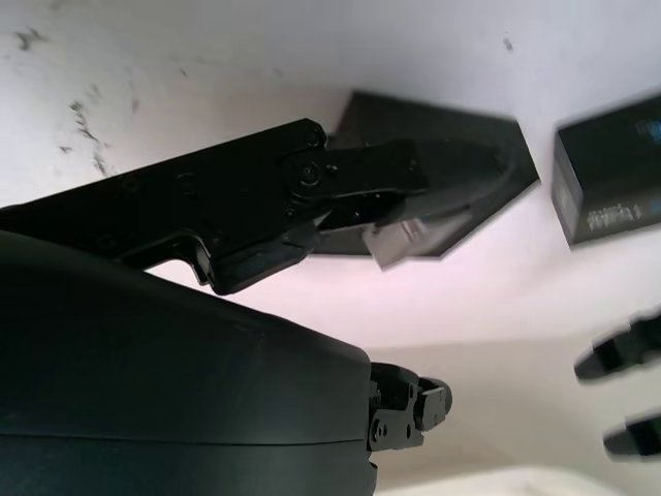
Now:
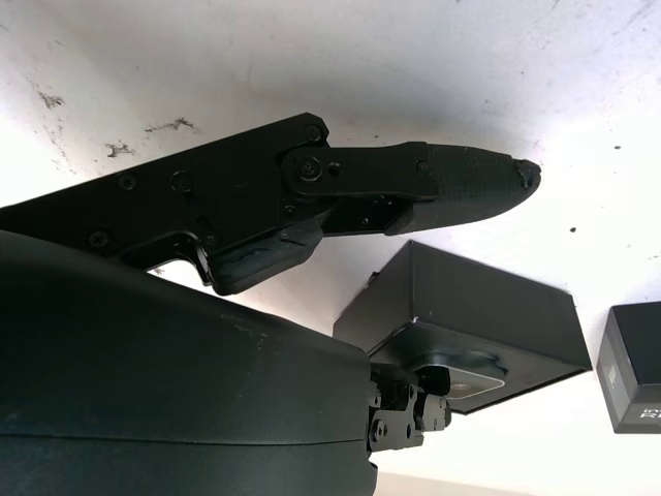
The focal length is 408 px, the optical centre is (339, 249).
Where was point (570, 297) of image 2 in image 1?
[515, 122]
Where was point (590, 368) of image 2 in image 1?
[538, 181]
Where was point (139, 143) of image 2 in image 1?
[47, 29]
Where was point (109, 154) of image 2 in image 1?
[19, 50]
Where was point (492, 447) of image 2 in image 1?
[472, 302]
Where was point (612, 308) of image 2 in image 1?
[558, 132]
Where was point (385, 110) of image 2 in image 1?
out of view
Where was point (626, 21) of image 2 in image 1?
out of view
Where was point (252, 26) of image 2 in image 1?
out of view
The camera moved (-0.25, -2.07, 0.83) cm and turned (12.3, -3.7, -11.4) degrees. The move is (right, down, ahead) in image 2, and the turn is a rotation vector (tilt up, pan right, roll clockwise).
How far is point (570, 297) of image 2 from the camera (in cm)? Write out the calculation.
In image 1: (515, 122)
Lens distortion: small
Corrected for the turn = (515, 122) rotated by (-12.3, 3.7, 11.4) degrees = (554, 250)
Parallax in y = 250 − 297 = -47 px
Pixels from centre = 250 − 249 = 1 px
Depth = (focal length × move down − pixels from centre × move ahead) / parallax = (408 × (-2.07) − 1 × 0.83) / (-47) = (-844.56 − 0.83) / (-47) = -845.39 / (-47) = 18.0 cm
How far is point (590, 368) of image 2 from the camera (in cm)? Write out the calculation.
In image 1: (538, 181)
Lens distortion: small
Corrected for the turn = (538, 181) rotated by (-12.3, 3.7, 11.4) degrees = (572, 312)
Parallax in y = 312 − 368 = -56 px
Pixels from centre = 312 − 249 = 63 px
Depth = (focal length × move down − pixels from centre × move ahead) / parallax = (408 × (-2.07) − 63 × 0.83) / (-56) = (-844.56 − 52.29) / (-56) = -896.85 / (-56) = 16.0 cm
